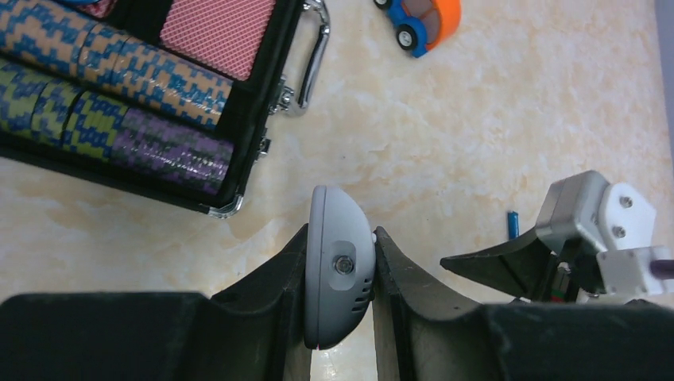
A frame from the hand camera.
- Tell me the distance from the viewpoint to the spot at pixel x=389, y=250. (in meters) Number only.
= 0.117
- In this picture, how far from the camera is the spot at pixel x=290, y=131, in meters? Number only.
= 0.302
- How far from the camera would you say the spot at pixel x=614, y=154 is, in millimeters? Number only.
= 542
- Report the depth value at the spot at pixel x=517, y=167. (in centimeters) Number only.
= 43.4
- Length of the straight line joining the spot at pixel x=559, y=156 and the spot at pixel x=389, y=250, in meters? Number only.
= 0.466
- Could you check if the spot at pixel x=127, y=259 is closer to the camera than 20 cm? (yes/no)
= no
